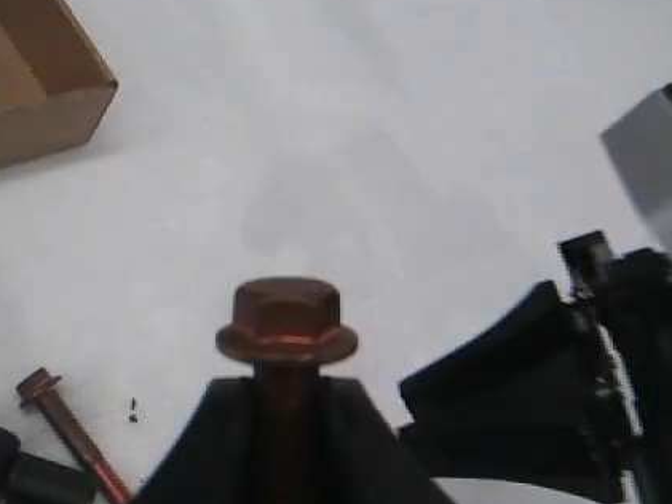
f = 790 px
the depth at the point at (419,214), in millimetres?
The depth is 526 mm.
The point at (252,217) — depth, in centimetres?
44.5 cm.
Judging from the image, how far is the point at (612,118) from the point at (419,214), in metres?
Close to 0.311 m.
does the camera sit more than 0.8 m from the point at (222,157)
No.
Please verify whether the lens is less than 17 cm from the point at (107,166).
No.
